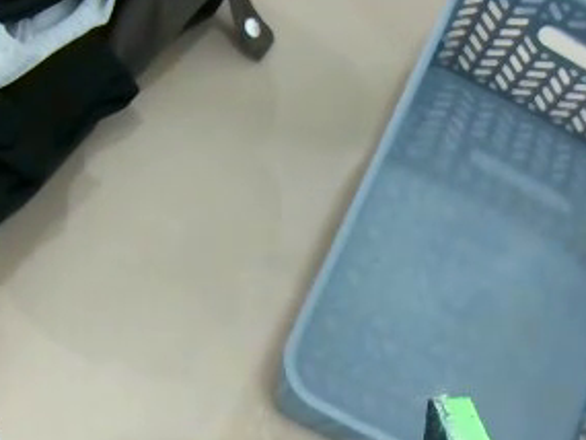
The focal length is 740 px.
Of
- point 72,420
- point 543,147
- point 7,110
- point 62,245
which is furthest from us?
point 543,147

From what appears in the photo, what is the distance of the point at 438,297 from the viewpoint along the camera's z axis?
0.484 metres

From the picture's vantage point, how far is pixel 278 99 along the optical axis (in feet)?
1.693

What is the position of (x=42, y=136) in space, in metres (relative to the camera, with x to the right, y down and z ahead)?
(-0.130, -0.044, 0.373)

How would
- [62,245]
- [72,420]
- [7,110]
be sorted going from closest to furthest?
[7,110], [72,420], [62,245]

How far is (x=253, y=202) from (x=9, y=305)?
170mm

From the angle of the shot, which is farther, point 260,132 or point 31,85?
point 260,132

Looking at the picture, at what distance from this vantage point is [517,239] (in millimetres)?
509

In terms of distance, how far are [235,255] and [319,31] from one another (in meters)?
0.185

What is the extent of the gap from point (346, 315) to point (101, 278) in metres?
0.155

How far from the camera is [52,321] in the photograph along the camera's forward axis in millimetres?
438

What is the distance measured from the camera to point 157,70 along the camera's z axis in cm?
50.8

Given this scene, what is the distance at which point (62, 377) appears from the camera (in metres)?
0.428

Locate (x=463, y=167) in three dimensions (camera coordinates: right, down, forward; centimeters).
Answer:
(12.1, -3.7, 52.0)

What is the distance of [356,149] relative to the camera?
0.514 metres

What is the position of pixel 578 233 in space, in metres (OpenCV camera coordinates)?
(0.209, 0.009, 0.519)

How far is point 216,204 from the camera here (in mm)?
482

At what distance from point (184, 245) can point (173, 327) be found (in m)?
0.053

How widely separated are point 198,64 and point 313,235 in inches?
5.75

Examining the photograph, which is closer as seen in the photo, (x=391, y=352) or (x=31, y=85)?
(x=31, y=85)

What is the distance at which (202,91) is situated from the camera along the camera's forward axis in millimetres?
509

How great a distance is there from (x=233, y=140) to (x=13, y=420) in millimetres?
231

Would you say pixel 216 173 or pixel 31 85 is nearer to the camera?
pixel 31 85
